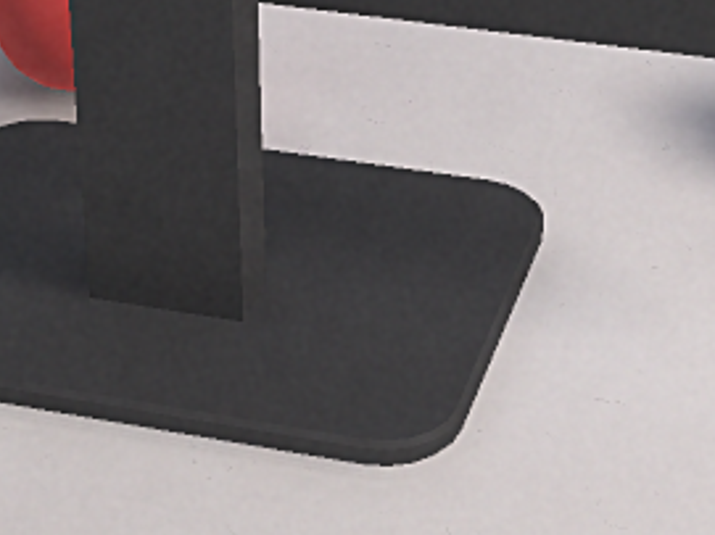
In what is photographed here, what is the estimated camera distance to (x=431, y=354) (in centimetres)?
82.2

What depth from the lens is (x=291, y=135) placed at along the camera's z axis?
0.966 m

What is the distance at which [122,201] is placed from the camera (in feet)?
2.711

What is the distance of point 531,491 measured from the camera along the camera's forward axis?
2.546 feet

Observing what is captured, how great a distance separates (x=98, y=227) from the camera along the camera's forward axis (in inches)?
32.86

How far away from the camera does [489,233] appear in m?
0.886
